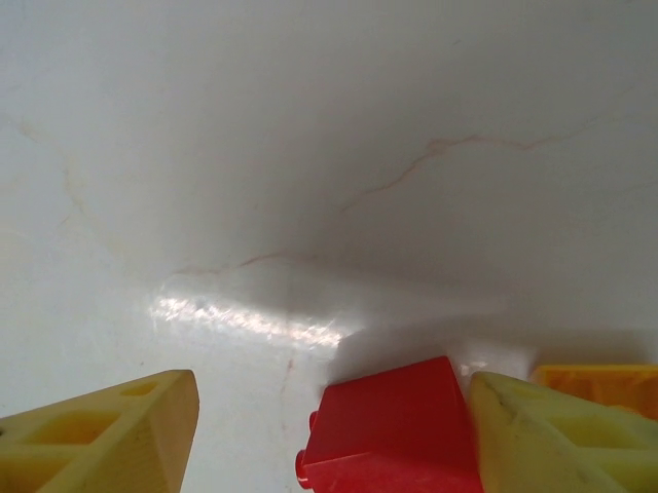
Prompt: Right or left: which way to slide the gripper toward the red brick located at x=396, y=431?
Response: I'm going with right.

